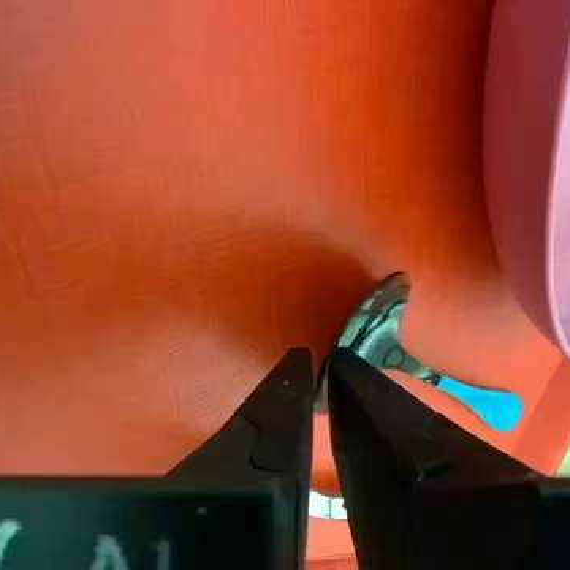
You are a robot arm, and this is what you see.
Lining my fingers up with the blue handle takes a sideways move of 9.1 centimetres right.
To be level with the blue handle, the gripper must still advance 10.4 centimetres.
